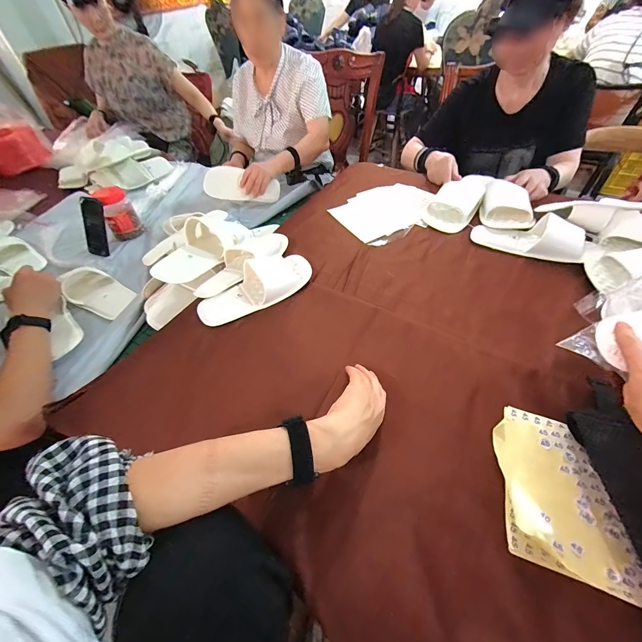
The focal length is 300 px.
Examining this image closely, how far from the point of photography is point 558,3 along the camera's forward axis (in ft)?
2.227

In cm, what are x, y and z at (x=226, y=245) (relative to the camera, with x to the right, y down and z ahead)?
(-20.8, -16.6, 65.2)

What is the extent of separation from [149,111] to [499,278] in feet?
5.823

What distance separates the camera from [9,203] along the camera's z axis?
1154mm

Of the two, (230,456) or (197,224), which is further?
(197,224)

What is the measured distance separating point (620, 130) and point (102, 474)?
165.4 cm

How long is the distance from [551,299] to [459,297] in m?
0.152

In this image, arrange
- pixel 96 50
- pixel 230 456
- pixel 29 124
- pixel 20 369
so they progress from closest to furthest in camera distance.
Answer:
1. pixel 230 456
2. pixel 20 369
3. pixel 29 124
4. pixel 96 50

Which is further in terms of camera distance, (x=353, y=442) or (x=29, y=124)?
(x=29, y=124)

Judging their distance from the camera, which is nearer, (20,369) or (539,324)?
(539,324)

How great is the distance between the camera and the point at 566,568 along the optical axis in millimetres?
296

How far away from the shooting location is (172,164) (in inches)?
49.42

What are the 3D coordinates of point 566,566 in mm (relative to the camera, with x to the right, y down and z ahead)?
(245, 245, 297)

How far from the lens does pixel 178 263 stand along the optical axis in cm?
60.0

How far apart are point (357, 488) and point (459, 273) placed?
0.446 metres

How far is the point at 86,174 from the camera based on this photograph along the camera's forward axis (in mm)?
1148

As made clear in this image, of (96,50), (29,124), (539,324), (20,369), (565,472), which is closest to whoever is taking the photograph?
(565,472)

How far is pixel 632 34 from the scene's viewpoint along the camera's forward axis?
1.374 meters

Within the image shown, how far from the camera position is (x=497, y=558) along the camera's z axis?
303 millimetres

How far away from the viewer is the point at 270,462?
27.5cm

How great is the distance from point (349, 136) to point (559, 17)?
936 mm

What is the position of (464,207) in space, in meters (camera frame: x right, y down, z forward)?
(0.343, -0.270, 0.710)

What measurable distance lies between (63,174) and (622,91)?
8.120 feet
